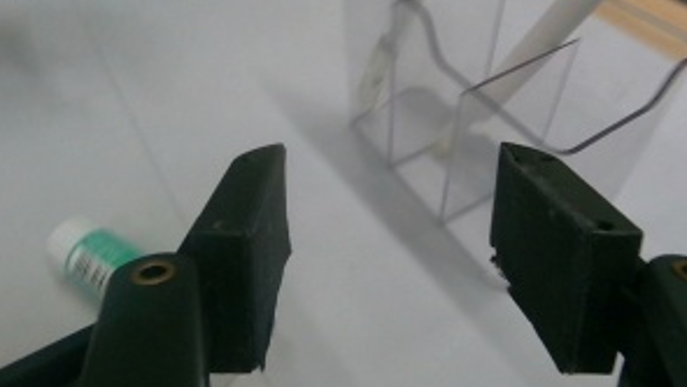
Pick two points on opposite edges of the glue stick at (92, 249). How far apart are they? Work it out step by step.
True size ≈ 2.3 cm
Edge pixels: (72, 279), (107, 230)
Size in pixels = √((107 − 72)² + (279 − 230)²) = 60 px
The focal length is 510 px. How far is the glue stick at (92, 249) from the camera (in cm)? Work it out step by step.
Depth = focal length × true size / size in pixels = 510 × 2.3 / 60 = 19.6 cm
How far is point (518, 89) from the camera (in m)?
0.20
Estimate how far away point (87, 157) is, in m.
0.28
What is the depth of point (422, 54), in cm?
18.6
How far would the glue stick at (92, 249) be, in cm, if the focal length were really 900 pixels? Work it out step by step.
Depth = focal length × true size / size in pixels = 900 × 2.3 / 60 = 34.5 cm
